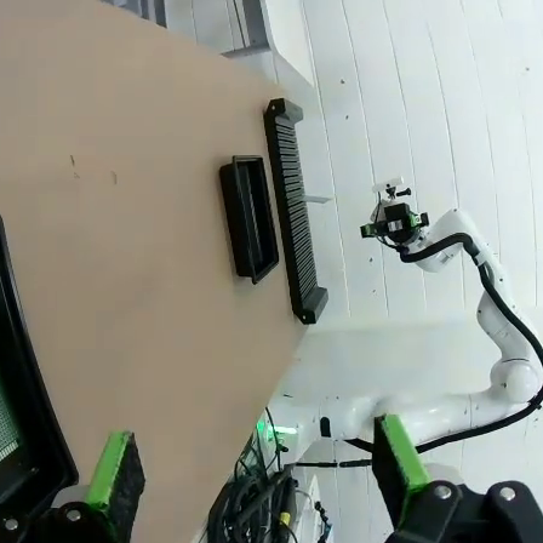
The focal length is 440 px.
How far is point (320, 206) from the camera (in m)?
2.070
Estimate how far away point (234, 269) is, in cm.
64.1
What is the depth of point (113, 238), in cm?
37.3
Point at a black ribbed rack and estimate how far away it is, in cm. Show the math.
Position in the image: (309, 297)
Endpoints: (280, 98), (312, 324)
Apparent span = √((312 - 280)² + (324 - 98)²) = 228 px
Physical span ≈ 48.4 cm
Distance = focal length × physical span / apparent span = 440 × 48.4 / 228 = 93.4 cm
